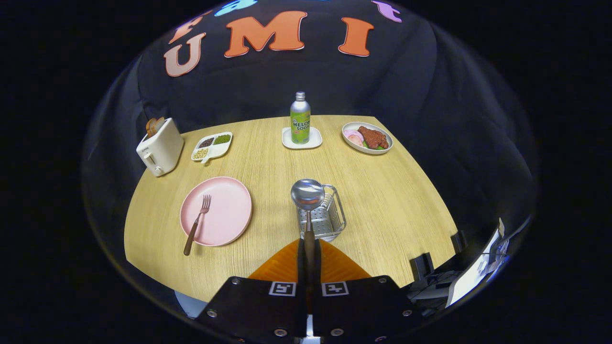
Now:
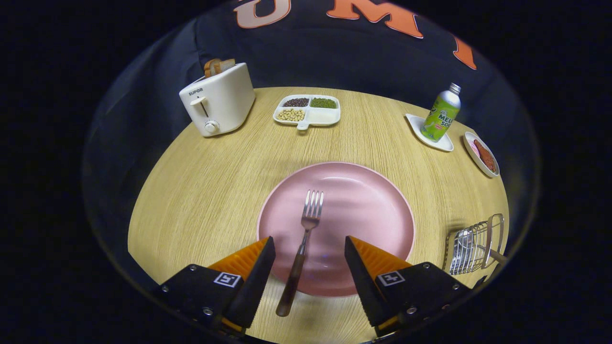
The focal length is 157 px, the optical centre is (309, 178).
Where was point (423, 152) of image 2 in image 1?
[287, 155]
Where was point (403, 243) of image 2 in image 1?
[249, 215]
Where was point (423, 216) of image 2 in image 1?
[273, 199]
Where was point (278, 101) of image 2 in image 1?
[195, 144]
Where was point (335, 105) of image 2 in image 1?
[229, 139]
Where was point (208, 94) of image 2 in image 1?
[152, 150]
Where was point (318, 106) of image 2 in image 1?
[218, 143]
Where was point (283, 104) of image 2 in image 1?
[198, 146]
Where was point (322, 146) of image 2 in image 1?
[215, 170]
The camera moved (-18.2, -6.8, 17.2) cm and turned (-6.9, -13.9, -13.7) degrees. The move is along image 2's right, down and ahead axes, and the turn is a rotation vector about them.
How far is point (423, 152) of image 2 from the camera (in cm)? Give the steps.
Same point in image 1: (287, 155)
Lens distortion: too large to triangulate
Depth by eye: about 27.5 cm
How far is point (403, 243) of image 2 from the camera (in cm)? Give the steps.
Same point in image 1: (249, 215)
Lens distortion: too large to triangulate
Depth by eye: about 15.8 cm
